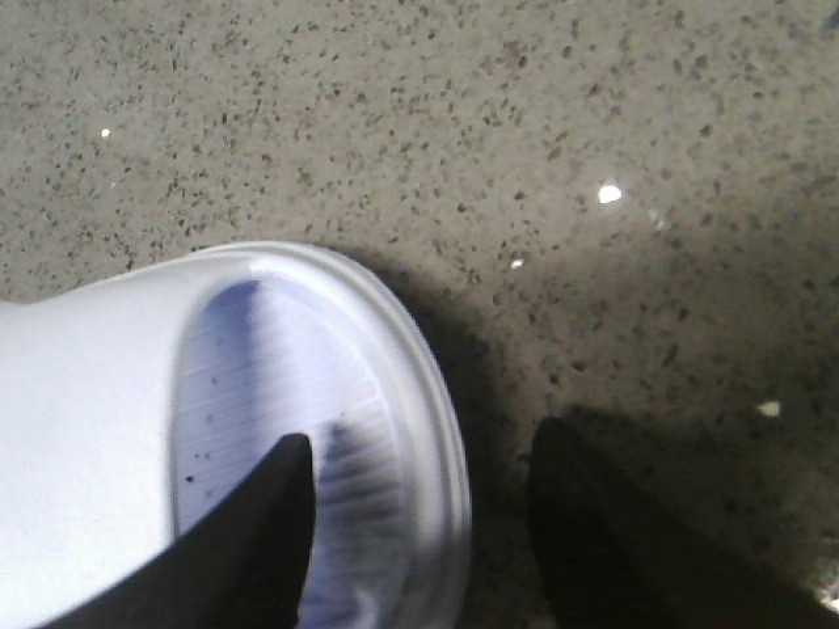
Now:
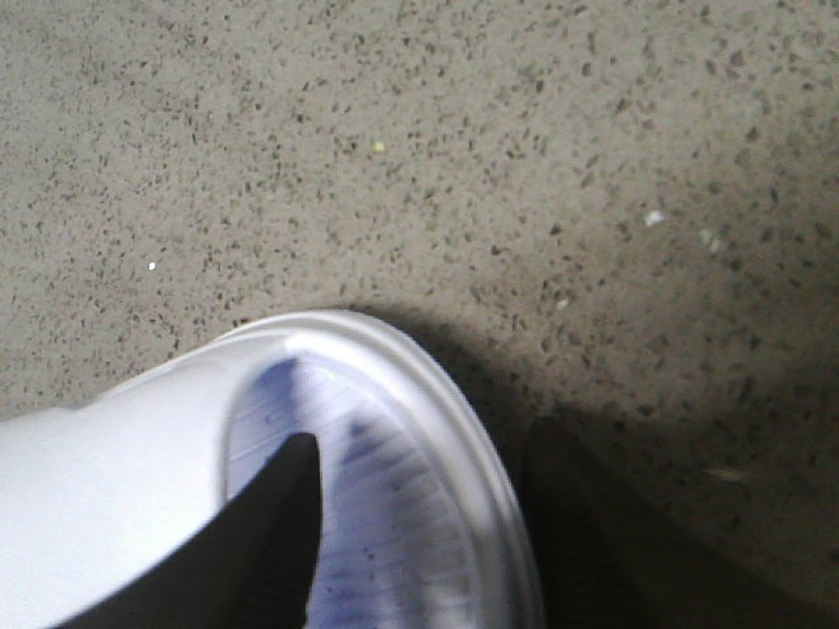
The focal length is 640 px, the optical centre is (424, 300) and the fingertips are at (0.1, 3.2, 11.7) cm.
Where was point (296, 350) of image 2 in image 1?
[261, 272]
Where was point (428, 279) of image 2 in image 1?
[393, 228]
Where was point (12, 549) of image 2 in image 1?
out of view
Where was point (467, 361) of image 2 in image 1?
[421, 307]
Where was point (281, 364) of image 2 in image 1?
[242, 286]
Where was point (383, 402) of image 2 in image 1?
[343, 333]
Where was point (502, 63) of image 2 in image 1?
[490, 35]
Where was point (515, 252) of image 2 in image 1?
[480, 211]
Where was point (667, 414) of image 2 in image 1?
[599, 371]
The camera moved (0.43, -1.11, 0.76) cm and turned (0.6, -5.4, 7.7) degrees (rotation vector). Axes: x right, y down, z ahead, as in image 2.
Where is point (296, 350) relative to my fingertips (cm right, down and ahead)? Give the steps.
Match in image 1: (261, 272)
Lens distortion: small
Without the rotation = (261, 272) rotated by (-0.6, 5.4, -7.7) degrees = (322, 297)
Parallax in y = 297 − 350 = -53 px
Pixels from centre = 297 − 300 = -3 px
Depth = (focal length × move down − pixels from centre × move ahead) ÷ parallax = (640 × (-1.11) − (-3) × 0.76) ÷ (-53) = (-710.4 − (-2.28)) ÷ (-53) = -708.12 ÷ (-53) = 13.4 cm
Right of the camera = (x − centre x) × depth ÷ focal length = (296 − 424) × 13.4 ÷ 640 = -2.7 cm
Down from the camera = (y − centre y) × depth ÷ focal length = (350 − 300) × 13.4 ÷ 640 = 1.0 cm
Offset = (right, down, depth) − fingertips = (-2.7, 1.0, 13.4) − (0.1, 3.2, 11.7) = (-2.8, -2.2, 1.7) cm
Would the fingertips close on that exact spot? no
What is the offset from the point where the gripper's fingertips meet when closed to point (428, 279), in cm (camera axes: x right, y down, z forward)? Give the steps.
Match in image 1: (393, 228)
Lens distortion: small
Without the rotation = (393, 228) rotated by (-0.6, 5.4, -7.7) degrees = (444, 236)
Parallax in y = 236 − 279 = -43 px
Pixels from centre = 236 − 300 = -64 px
Depth = (focal length × move down − pixels from centre × move ahead) ÷ parallax = (640 × (-1.11) − (-64) × 0.76) ÷ (-43) = (-710.4 − (-48.64)) ÷ (-43) = -661.76 ÷ (-43) = 15.4 cm
Right of the camera = (x − centre x) × depth ÷ focal length = (428 − 424) × 15.4 ÷ 640 = 0.1 cm
Down from the camera = (y − centre y) × depth ÷ focal length = (279 − 300) × 15.4 ÷ 640 = -0.5 cm
Offset = (right, down, depth) − fingertips = (0.1, -0.5, 15.4) − (0.1, 3.2, 11.7) = (0.0, -3.7, 3.7) cm
Would the fingertips close on that exact spot? no
